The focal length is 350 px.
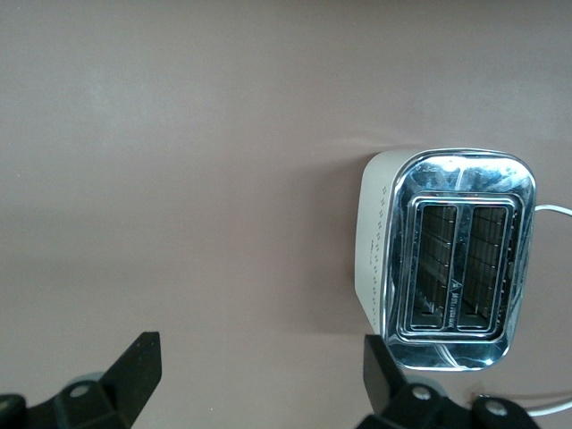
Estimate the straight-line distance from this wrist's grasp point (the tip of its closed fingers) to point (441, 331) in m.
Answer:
0.291

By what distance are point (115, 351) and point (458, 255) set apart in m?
0.547

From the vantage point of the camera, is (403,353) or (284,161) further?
(284,161)

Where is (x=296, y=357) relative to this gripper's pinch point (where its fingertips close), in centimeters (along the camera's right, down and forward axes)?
(2.4, 17.7, 41.4)

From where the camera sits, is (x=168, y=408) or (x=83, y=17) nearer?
(x=83, y=17)

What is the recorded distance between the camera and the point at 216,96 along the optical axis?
19.89 inches

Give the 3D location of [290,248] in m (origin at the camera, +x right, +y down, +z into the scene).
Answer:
(0.003, 0.050, 0.544)

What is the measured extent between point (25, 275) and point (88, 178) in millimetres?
195

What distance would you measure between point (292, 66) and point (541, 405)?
699mm

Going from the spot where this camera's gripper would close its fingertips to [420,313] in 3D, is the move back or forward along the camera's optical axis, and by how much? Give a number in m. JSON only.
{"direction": "forward", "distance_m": 0.224}

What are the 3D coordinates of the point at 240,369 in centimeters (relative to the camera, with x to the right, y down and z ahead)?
(-8.0, 25.9, 58.1)

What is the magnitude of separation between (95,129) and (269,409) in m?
0.538

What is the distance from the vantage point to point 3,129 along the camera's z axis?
1.682ft

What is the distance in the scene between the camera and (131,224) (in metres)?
0.538

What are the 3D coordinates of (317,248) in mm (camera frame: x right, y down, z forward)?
(46, 52, 545)

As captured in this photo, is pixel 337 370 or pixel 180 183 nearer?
pixel 180 183

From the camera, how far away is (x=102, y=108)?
1.665ft

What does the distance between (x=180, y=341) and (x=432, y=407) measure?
21.49 inches

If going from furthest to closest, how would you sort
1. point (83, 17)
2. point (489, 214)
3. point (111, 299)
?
point (111, 299) → point (83, 17) → point (489, 214)

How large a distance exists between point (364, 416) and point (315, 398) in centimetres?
9.2

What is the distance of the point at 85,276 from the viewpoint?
0.552m

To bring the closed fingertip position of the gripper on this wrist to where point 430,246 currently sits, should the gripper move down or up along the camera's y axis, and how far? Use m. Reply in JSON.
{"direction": "up", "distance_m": 0.025}

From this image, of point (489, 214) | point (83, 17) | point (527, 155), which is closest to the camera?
point (489, 214)

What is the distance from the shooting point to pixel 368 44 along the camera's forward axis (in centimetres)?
49.3

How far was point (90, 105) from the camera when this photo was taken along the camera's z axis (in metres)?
0.507

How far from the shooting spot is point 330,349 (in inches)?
22.63

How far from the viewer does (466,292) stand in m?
0.418
